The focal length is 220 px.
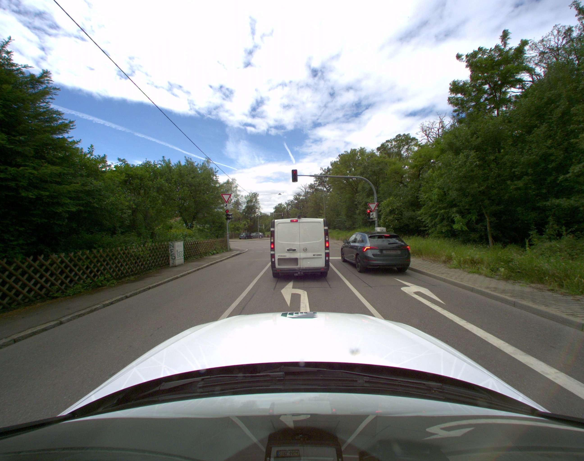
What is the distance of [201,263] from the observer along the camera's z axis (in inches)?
418

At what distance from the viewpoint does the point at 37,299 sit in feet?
16.0

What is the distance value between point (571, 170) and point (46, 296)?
1620 centimetres

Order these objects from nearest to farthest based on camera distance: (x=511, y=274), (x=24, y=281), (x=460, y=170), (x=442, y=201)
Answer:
(x=24, y=281) < (x=511, y=274) < (x=460, y=170) < (x=442, y=201)

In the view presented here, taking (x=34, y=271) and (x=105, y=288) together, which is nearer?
(x=34, y=271)

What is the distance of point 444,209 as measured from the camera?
45.5ft

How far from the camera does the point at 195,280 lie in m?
7.33

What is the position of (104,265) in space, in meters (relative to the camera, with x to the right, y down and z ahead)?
(-5.74, 1.07, 6.53)

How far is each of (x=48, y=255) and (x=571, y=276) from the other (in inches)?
467

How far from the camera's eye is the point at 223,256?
13562 mm

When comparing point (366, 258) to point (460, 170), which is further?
point (460, 170)

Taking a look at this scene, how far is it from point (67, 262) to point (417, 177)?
25.3 m

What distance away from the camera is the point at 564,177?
7.88 meters

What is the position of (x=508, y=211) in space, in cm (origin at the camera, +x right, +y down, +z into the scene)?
(1241, -105, 1279)

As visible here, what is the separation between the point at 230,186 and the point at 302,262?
205 feet

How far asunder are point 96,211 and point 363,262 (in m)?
8.22

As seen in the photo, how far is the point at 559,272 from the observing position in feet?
16.1

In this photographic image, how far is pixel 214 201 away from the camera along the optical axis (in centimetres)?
1802

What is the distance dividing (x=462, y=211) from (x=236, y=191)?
201ft

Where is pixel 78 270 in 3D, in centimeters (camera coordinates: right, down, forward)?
(-622, 117, 624)

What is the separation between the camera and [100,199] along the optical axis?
615 centimetres

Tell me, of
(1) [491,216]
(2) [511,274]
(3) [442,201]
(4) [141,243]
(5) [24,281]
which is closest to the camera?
(5) [24,281]

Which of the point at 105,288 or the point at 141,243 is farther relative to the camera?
the point at 141,243
